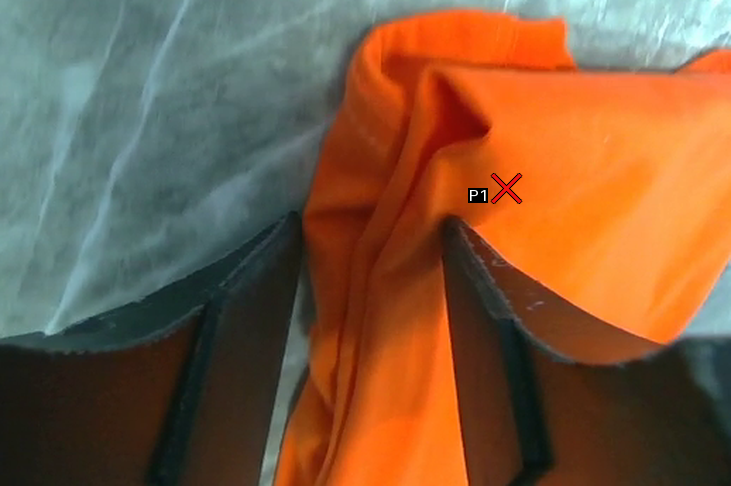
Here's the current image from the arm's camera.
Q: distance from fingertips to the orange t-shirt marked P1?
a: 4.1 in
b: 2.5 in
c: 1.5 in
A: c: 1.5 in
